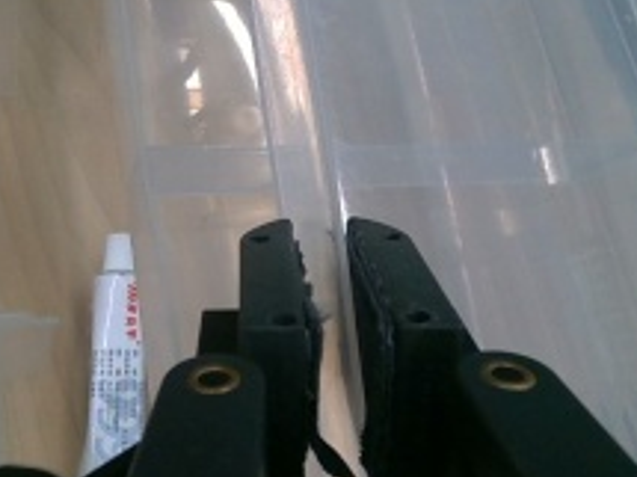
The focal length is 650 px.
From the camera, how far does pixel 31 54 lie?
0.914 feet

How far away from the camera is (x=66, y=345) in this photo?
0.810ft

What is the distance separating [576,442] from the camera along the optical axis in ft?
0.206

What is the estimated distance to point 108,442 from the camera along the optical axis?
23.4 centimetres

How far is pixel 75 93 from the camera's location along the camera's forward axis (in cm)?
28.2

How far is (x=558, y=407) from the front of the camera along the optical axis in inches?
2.68

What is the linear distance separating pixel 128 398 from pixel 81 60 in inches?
6.15

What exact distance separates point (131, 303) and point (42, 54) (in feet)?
0.416

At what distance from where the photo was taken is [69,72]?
11.19 inches

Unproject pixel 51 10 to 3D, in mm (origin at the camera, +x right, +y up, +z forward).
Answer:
(-125, 107, 290)

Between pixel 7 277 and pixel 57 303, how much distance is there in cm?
2.2

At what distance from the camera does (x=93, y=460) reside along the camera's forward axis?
0.772ft

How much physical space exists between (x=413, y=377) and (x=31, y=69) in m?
0.259

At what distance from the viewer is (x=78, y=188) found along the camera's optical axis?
26.9cm

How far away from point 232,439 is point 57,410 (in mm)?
203

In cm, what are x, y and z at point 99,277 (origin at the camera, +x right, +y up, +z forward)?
(-8.7, -1.5, 24.8)

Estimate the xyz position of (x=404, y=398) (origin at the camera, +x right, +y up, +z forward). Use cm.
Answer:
(1.0, -1.9, 7.8)
